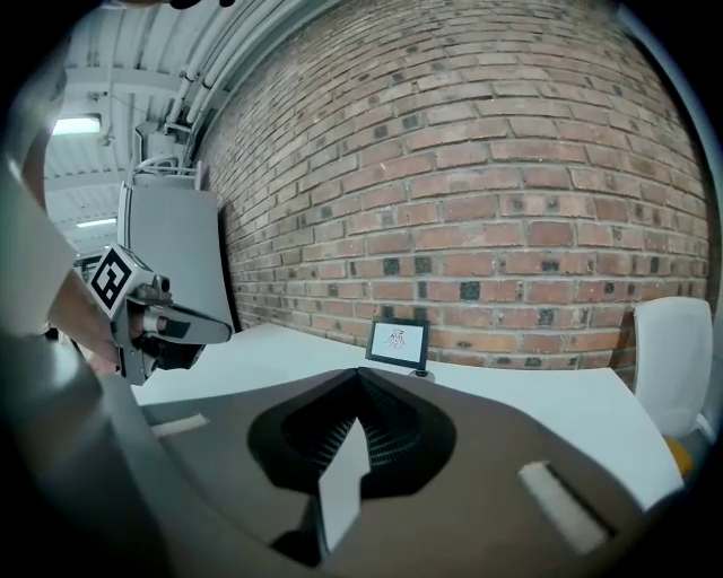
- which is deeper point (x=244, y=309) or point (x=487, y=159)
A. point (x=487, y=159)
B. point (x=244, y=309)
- B
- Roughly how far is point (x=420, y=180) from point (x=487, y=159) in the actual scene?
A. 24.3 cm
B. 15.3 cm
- B
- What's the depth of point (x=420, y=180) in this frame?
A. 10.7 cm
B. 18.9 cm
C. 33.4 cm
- C
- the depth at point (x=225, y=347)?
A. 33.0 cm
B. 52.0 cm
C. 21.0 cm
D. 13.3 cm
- B
